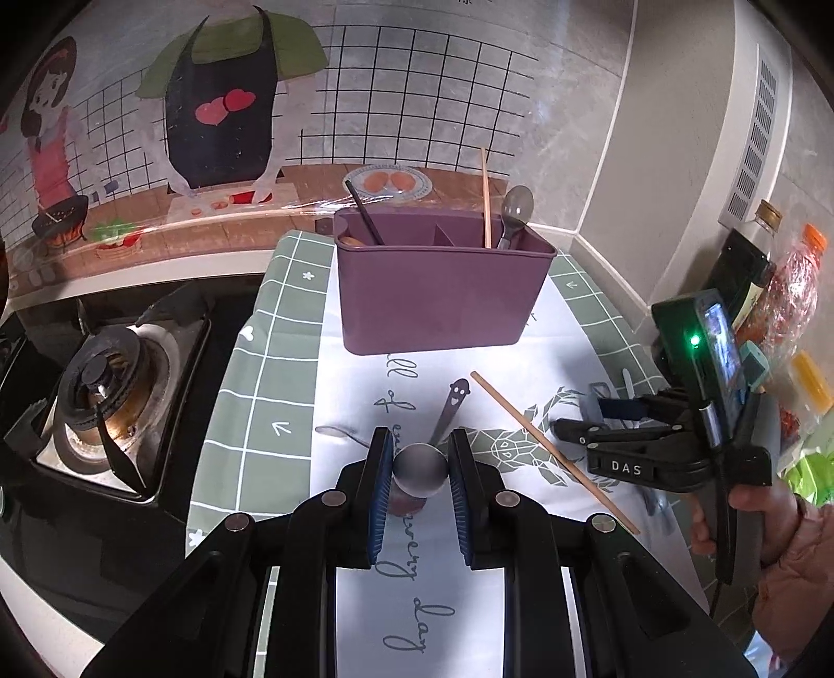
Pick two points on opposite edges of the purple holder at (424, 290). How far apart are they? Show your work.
True size ≈ 13.3 cm
Edges: (442, 209), (451, 348)
Apparent size = √((451 − 442)² + (348 − 209)²) = 139 px
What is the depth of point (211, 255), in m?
0.377
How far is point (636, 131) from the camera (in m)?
0.283
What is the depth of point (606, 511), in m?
0.198
